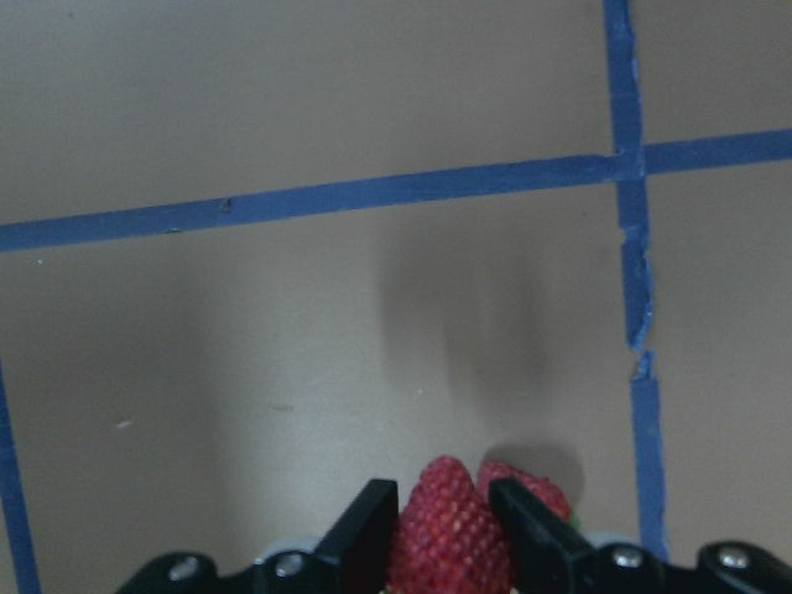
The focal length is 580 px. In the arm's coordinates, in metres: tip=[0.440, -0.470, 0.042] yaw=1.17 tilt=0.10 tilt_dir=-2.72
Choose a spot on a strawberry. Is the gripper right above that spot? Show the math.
Strawberry: pixel (449, 547)
Going straight down, the gripper lands at: (441, 505)
Gap right in the picture ≈ 0.002 m
Gap up in the picture ≈ 0.001 m
Picture right, in the arm's axes = (cos(yaw), sin(yaw)) = (cos(1.17), sin(1.17)) = (0.390, 0.921)
Picture up, in the arm's axes = (-sin(yaw), cos(yaw)) = (-0.921, 0.390)
Move = gap right × picture right + gap up × picture up = 0.002 × (0.390, 0.921) + 0.001 × (-0.921, 0.390) = (0.000, 0.002) m
Target = tip + move = (0.440, -0.470) + (0.000, 0.002) = (0.440, -0.468) m
Length of the move = √(0.000² + 0.002²) = 0.002 m
Lined up (within 0.02 m)? 0.002 < 0.02, so yes
